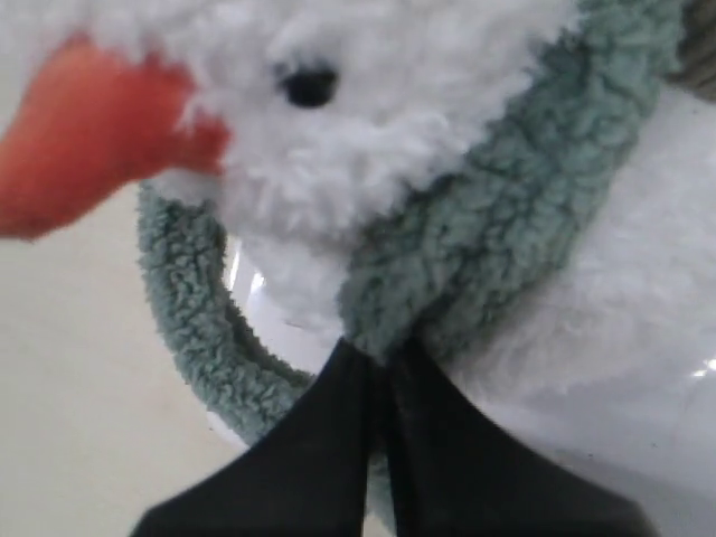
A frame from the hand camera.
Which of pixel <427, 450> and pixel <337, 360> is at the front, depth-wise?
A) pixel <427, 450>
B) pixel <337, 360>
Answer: A
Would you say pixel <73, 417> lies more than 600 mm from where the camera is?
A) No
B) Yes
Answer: A
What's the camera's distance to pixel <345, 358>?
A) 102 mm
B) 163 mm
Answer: A
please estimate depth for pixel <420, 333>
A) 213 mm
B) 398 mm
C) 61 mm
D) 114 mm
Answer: D
